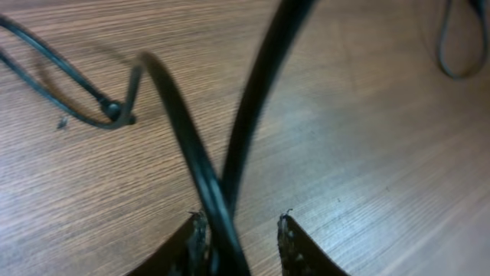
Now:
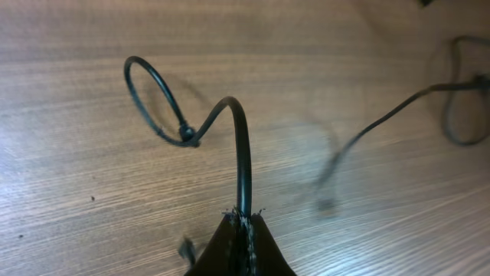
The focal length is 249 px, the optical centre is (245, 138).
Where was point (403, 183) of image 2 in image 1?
[397, 134]
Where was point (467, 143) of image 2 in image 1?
[462, 75]
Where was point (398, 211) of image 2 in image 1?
[393, 167]
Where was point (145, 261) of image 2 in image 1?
out of view
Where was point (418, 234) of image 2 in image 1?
[416, 188]
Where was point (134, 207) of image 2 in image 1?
[45, 236]
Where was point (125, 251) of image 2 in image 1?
out of view
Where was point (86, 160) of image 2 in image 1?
out of view
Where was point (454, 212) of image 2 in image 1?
[451, 156]
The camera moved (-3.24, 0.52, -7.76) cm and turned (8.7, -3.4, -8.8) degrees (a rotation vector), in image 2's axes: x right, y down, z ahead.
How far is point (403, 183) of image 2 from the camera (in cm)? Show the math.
Match in image 1: (397, 134)
Lens distortion: small
With the camera's turn undone = (397, 134) rotated by (-8.7, 3.4, 8.8) degrees = (417, 198)
Parallax in y = 198 − 183 = 15 px
Pixels from centre = 198 − 138 = 60 px
Depth = (focal length × move down − pixels from centre × move ahead) / parallax = (249 × 0.52 − 60 × (-7.76)) / 15 = (129.48 − (-465.6)) / 15 = 595.08 / 15 = 39.7 cm
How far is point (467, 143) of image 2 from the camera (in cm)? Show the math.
Match in image 1: (462, 75)
Lens distortion: small
With the camera's turn undone = (462, 75) rotated by (-8.7, 3.4, 8.8) degrees = (490, 148)
Parallax in x = 490 − 467 = 23 px
Pixels from centre = 490 − 245 = 245 px
Depth = (focal length × move right − pixels from centre × move ahead) / parallax = (249 × (-3.24) − 245 × (-7.76)) / 23 = (-806.76 − (-1901.2)) / 23 = 1094.44 / 23 = 47.6 cm
